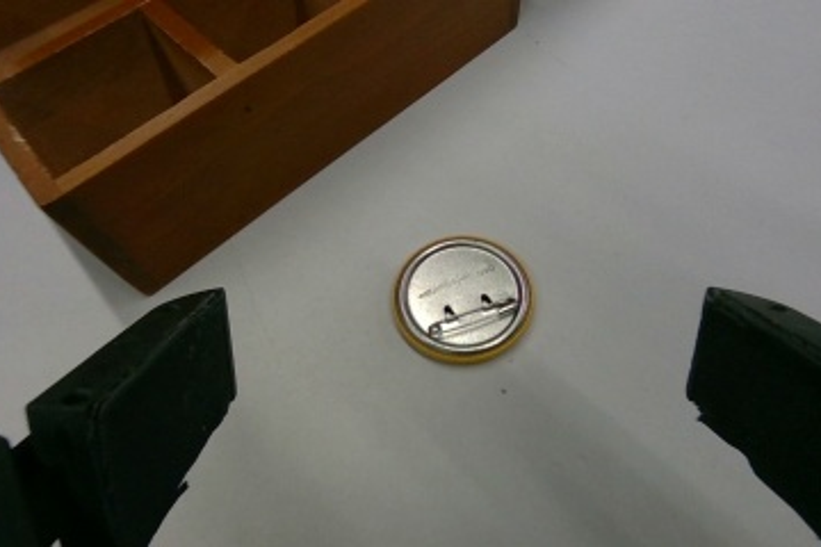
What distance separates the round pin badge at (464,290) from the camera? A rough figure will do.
Approximately 16 centimeters.

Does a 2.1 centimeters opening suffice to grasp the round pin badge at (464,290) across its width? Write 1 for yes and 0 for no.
0

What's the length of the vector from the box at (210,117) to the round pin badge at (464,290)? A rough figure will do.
Approximately 9 centimeters.

